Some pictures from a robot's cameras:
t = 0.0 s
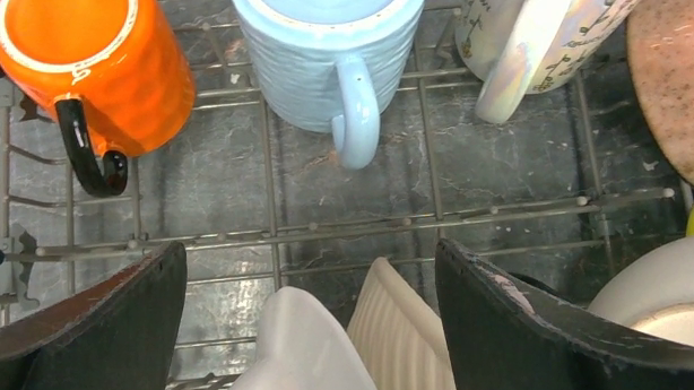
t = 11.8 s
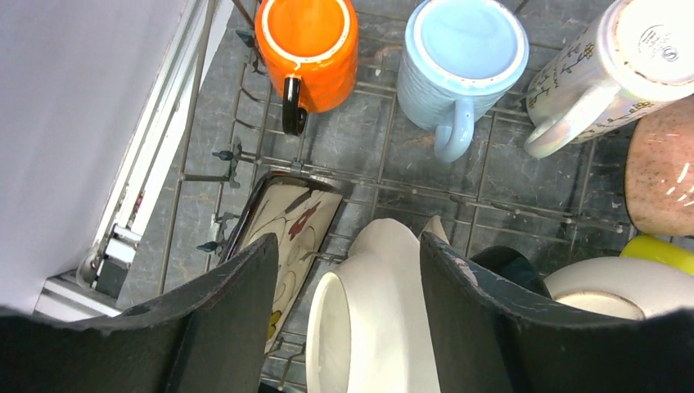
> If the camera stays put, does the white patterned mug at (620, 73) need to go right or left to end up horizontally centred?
left
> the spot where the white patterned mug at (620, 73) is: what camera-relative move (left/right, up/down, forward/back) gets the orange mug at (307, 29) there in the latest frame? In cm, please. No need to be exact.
23 centimeters right, then 5 centimeters down, then 3 centimeters back
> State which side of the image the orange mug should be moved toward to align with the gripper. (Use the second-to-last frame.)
right
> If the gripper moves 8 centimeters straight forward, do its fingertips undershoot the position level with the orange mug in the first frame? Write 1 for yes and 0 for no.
1
